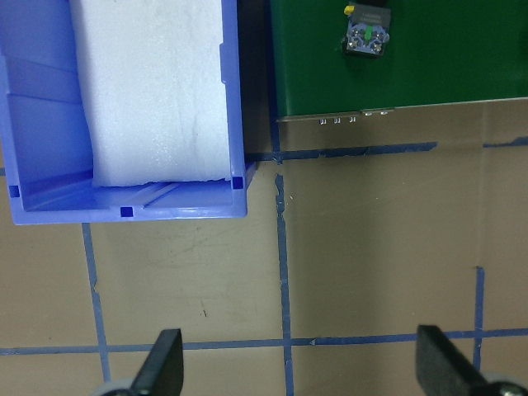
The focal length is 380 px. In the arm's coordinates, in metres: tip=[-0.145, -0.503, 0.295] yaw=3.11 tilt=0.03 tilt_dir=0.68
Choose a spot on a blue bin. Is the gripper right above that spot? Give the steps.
Blue bin: at (46, 144)
Where the gripper would land: (284, 213)
Error right in the image ≈ -0.223 m
Error up in the image ≈ 0.086 m
Image right, in the arm's axes = (cos(yaw), sin(yaw)) = (cos(3.11), sin(3.11)) = (-1.000, 0.032)
Image up, in the arm's axes = (-sin(yaw), cos(yaw)) = (-0.032, -1.000)
Move = error right × image right + error up × image up = -0.223 × (-1.000, 0.032) + 0.086 × (-0.032, -1.000) = (0.220, -0.093) m
Target = tip + move = (-0.145, -0.503) + (0.220, -0.093) = (0.075, -0.596) m
Length of the move = √(0.220² + (-0.093)²) = 0.239 m
Lined up (within 0.02 m)? 0.239 ≥ 0.02, so no
